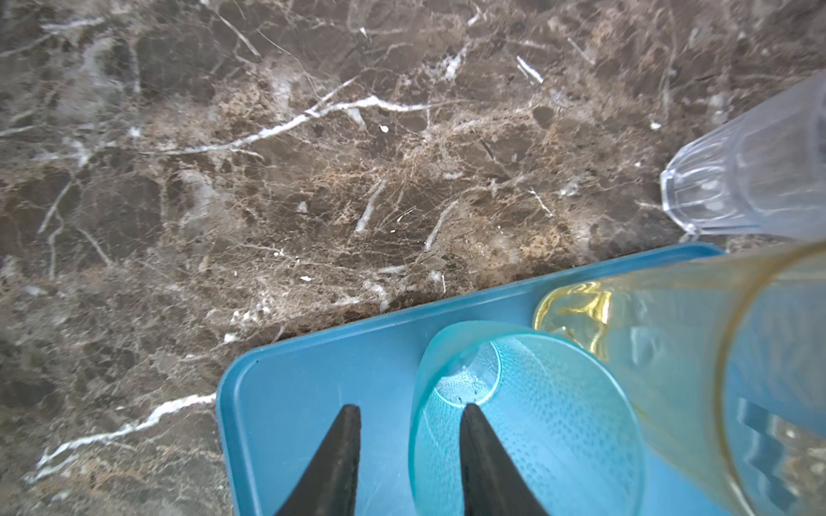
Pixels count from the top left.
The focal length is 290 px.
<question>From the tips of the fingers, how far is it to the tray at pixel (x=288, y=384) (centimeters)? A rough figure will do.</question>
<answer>15 centimeters</answer>
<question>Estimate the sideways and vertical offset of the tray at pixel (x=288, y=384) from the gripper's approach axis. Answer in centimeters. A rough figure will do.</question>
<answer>9 centimeters to the left / 8 centimeters down</answer>
